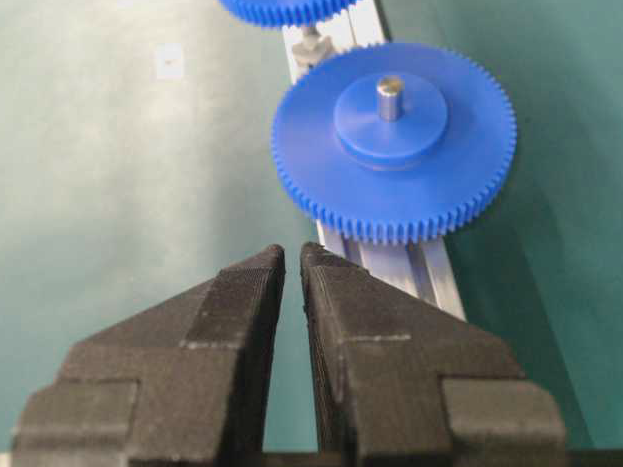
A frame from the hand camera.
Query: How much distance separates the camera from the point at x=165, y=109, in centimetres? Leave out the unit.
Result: 41
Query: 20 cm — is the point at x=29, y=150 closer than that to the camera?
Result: no
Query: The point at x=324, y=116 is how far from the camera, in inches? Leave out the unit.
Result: 13
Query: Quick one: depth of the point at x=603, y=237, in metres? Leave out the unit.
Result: 0.33
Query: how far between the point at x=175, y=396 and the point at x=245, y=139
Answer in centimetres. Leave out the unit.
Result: 33
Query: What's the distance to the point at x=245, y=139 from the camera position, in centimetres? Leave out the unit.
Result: 39
